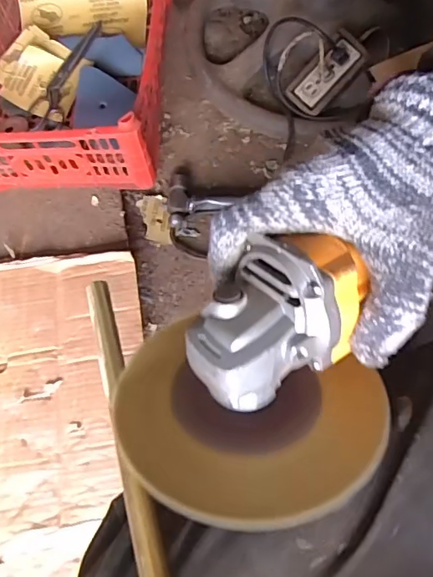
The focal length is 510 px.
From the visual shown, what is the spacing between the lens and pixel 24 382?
0.659 meters

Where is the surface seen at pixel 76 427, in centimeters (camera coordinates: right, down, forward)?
(-17.6, 17.0, 64.2)

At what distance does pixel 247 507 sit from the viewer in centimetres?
25.6

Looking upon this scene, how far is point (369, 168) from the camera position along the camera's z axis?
266 millimetres

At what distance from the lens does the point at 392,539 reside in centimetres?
30.2

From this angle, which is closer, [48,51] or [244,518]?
[244,518]

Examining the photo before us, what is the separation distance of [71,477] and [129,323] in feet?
0.646

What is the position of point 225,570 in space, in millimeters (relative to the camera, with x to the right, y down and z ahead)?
(3, 149, 293)

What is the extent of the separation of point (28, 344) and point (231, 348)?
0.490 metres

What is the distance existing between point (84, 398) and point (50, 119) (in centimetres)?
45.5

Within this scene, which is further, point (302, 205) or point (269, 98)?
point (269, 98)

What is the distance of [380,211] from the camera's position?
0.264 m

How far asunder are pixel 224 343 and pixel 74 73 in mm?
706

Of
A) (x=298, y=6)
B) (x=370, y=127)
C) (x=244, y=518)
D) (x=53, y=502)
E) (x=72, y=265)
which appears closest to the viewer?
(x=244, y=518)

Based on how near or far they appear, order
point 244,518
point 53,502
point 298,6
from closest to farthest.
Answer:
1. point 244,518
2. point 53,502
3. point 298,6

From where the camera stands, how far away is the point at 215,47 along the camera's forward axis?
0.878 meters

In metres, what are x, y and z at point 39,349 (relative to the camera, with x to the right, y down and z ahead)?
(-0.239, 0.080, 0.675)

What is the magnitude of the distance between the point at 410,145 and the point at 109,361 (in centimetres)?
22.1

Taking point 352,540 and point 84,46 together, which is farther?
point 84,46

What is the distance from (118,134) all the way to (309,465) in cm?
50.3

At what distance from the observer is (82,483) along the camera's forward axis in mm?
622

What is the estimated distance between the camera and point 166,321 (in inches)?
28.71

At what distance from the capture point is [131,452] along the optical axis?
283 mm
